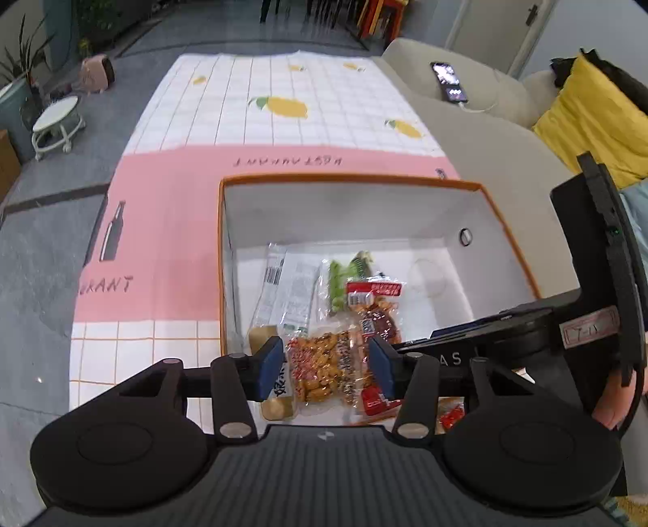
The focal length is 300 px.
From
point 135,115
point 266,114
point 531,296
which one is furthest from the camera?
point 135,115

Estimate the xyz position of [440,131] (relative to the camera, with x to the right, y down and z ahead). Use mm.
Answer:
(253, -310, 588)

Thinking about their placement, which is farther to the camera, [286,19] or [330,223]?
[286,19]

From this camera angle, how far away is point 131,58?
1.420 m

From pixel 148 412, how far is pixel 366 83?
2.581 feet

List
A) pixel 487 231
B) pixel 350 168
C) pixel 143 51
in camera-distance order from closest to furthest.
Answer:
pixel 487 231 → pixel 350 168 → pixel 143 51

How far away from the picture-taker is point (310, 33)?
6.664ft

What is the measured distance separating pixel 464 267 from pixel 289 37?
97.92 inches

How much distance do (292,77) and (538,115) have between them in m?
0.930

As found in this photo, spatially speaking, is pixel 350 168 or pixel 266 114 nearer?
pixel 350 168

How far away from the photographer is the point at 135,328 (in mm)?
268

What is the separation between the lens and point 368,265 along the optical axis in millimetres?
323

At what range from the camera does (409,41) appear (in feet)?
2.466

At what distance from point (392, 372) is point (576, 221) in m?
0.115

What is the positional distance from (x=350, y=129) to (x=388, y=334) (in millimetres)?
391

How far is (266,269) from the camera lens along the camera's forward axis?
322 mm

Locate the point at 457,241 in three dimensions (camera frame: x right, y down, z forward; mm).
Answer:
(174, -40, 374)

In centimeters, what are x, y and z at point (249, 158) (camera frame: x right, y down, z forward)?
(-11.5, -17.0, 42.4)

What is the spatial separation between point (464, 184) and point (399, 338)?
188mm

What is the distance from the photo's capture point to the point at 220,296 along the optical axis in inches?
7.69

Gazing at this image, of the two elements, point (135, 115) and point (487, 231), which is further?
point (135, 115)

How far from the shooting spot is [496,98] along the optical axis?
76.7cm

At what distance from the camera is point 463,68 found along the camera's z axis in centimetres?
74.7
